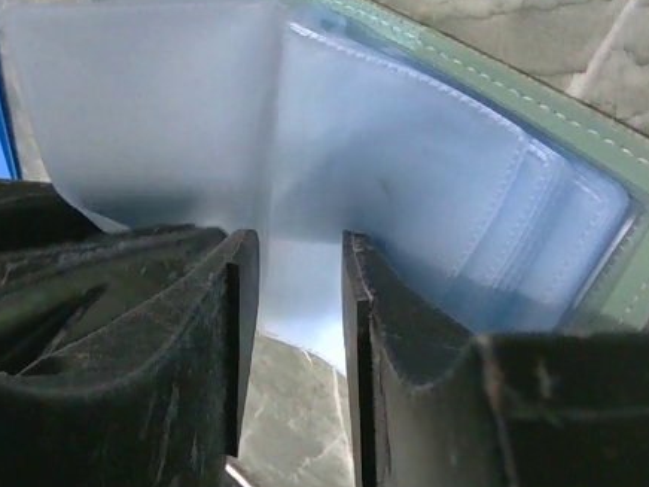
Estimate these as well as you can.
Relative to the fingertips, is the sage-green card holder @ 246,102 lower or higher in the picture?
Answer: Higher.
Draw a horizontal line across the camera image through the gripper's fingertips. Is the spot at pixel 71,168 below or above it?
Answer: Above.
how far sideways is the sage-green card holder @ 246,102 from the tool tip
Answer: Left 1.4cm.
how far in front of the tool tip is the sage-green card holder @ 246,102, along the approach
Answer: Approximately 3.6cm.
